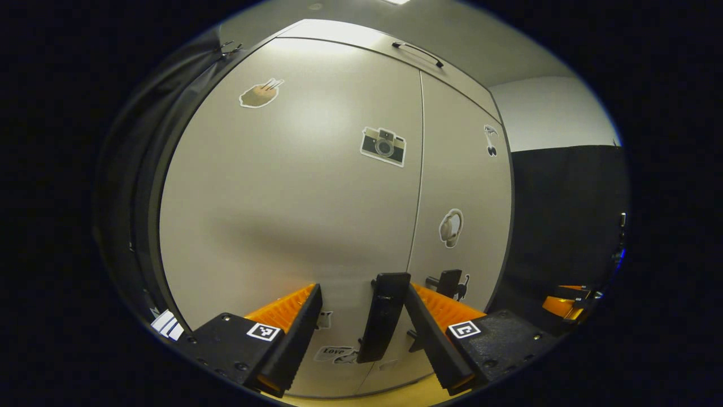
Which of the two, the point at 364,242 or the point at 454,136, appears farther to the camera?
the point at 454,136

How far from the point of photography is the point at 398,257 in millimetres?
166

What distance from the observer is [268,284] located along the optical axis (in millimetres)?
127

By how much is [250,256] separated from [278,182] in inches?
2.92

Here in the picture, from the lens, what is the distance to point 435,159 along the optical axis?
0.610ft

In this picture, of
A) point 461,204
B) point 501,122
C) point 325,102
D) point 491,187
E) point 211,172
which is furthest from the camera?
point 501,122

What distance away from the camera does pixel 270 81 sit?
5.08 inches

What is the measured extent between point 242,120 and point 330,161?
0.326 ft

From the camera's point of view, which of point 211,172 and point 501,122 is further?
point 501,122

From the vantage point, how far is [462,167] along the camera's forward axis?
7.94 inches

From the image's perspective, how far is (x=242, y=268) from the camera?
0.120m

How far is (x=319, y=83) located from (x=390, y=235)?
0.193 m

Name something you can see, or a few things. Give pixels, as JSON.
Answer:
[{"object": "top handle", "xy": [418, 53]}]

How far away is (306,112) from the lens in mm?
142

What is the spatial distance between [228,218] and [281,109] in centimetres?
11.9

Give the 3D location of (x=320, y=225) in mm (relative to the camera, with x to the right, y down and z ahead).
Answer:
(-32, 18, 144)

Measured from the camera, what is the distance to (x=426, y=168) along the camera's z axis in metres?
0.181

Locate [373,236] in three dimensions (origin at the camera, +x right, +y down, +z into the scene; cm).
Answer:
(1.2, 3.0, 15.9)
